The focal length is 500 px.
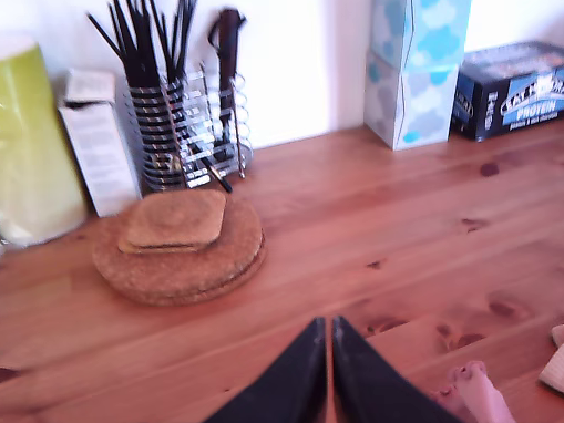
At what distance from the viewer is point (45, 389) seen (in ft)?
1.455

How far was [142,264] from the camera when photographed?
52.6cm

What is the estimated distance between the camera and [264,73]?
2.448 ft

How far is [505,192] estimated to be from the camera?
658 millimetres

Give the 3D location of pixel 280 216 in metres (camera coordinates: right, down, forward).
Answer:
(-0.001, 0.006, 0.643)

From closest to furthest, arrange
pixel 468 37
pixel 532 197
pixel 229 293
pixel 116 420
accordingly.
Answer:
pixel 116 420
pixel 229 293
pixel 532 197
pixel 468 37

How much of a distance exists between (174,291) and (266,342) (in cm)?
10.7

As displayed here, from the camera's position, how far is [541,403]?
395 mm

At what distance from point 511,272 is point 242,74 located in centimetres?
45.2

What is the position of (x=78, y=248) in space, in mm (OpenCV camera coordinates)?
(-241, 44, 611)

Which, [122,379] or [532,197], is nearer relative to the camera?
[122,379]

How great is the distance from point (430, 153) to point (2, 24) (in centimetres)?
58.2

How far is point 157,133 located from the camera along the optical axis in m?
0.645

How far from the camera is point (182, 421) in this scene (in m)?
0.407

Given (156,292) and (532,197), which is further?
(532,197)

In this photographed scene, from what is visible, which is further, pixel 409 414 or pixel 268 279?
pixel 268 279

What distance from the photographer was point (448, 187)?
0.675m

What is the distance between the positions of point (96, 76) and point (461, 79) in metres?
0.525

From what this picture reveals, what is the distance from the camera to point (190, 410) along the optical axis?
41.6cm

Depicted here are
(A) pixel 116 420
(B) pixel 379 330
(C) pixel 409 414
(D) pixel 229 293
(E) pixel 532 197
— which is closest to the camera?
(C) pixel 409 414

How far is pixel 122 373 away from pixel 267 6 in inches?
19.92

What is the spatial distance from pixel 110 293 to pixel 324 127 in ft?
1.470

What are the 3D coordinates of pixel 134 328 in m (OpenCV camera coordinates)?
(-0.143, 0.114, 0.496)
